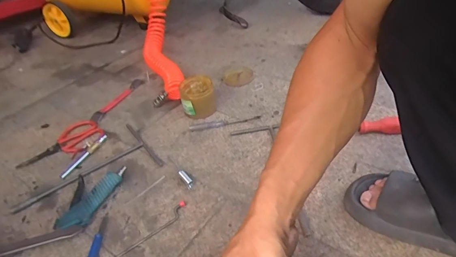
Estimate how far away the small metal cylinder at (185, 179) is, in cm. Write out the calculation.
Edge pixels: (179, 169), (191, 187)
Physical size ~ 4.2 cm
Size in pixels = sqrt((191 - 179)**2 + (187 - 169)**2) = 22 px
Focal length ~ 330 px
Distance from the camera = focal length * physical size / size in pixels = 330 * 4.2 / 22 = 63.0 cm
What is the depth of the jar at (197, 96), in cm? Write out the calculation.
Edge pixels: (198, 74), (198, 119)
Physical size ~ 11.0 cm
Size in pixels = 119 - 74 = 45 px
Distance from the camera = focal length * physical size / size in pixels = 330 * 11.0 / 45 = 80.7 cm
